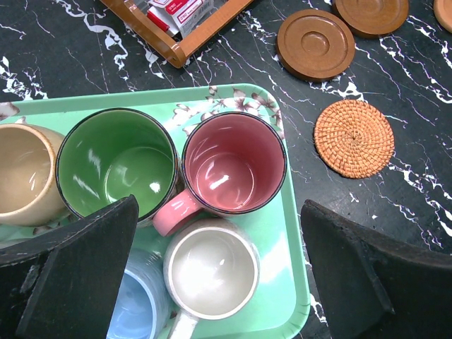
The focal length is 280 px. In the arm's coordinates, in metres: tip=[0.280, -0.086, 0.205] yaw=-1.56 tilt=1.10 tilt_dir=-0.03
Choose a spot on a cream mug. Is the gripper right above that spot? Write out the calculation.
Cream mug: pixel (38, 208)
Spot straight below the gripper: (211, 217)
Offset right in the picture ≈ -0.154 m
Offset up in the picture ≈ 0.007 m
Picture right, in the arm's axes = (cos(yaw), sin(yaw)) = (cos(-1.56), sin(-1.56)) = (0.011, -1.000)
Picture up, in the arm's axes = (-sin(yaw), cos(yaw)) = (1.000, 0.011)
Move = offset right × picture right + offset up × picture up = -0.154 × (0.011, -1.000) + 0.007 × (1.000, 0.011) = (0.005, 0.154) m
New position = tip + move = (0.280, -0.086) + (0.005, 0.154) = (0.285, 0.068) m
Distance to move = √(0.005² + 0.154²) = 0.154 m
Lined up (within 0.02 m)? 0.154 ≥ 0.02, so no
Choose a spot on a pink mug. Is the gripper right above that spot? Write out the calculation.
Pink mug: pixel (234, 159)
Spot straight below the gripper: (211, 217)
Offset right in the picture ≈ 0.031 m
Offset up in the picture ≈ 0.075 m
Picture right, in the arm's axes = (cos(yaw), sin(yaw)) = (cos(-1.56), sin(-1.56)) = (0.011, -1.000)
Picture up, in the arm's axes = (-sin(yaw), cos(yaw)) = (1.000, 0.011)
Move = offset right × picture right + offset up × picture up = 0.031 × (0.011, -1.000) + 0.075 × (1.000, 0.011) = (0.075, -0.030) m
New position = tip + move = (0.280, -0.086) + (0.075, -0.030) = (0.355, -0.116) m
Distance to move = √(0.075² + (-0.030)²) = 0.081 m
Lined up (within 0.02 m)? 0.081 ≥ 0.02, so no
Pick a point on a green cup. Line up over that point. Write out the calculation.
Green cup: pixel (118, 155)
Spot straight below the gripper: (211, 217)
Offset right in the picture ≈ -0.106 m
Offset up in the picture ≈ 0.075 m
Picture right, in the arm's axes = (cos(yaw), sin(yaw)) = (cos(-1.56), sin(-1.56)) = (0.011, -1.000)
Picture up, in the arm's axes = (-sin(yaw), cos(yaw)) = (1.000, 0.011)
Move = offset right × picture right + offset up × picture up = -0.106 × (0.011, -1.000) + 0.075 × (1.000, 0.011) = (0.074, 0.107) m
New position = tip + move = (0.280, -0.086) + (0.074, 0.107) = (0.354, 0.021) m
Distance to move = √(0.074² + 0.107²) = 0.130 m
Lined up already (within 0.02 m)? 0.130 ≥ 0.02, so no
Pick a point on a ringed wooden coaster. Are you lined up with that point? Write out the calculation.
Ringed wooden coaster: pixel (372, 19)
Spot straight below the gripper: (211, 217)
Offset right in the picture ≈ 0.232 m
Offset up in the picture ≈ 0.288 m
Picture right, in the arm's axes = (cos(yaw), sin(yaw)) = (cos(-1.56), sin(-1.56)) = (0.011, -1.000)
Picture up, in the arm's axes = (-sin(yaw), cos(yaw)) = (1.000, 0.011)
Move = offset right × picture right + offset up × picture up = 0.232 × (0.011, -1.000) + 0.288 × (1.000, 0.011) = (0.291, -0.229) m
New position = tip + move = (0.280, -0.086) + (0.291, -0.229) = (0.571, -0.315) m
Distance to move = √(0.291² + (-0.229)²) = 0.370 m
Lined up (within 0.02 m)? 0.370 ≥ 0.02, so no
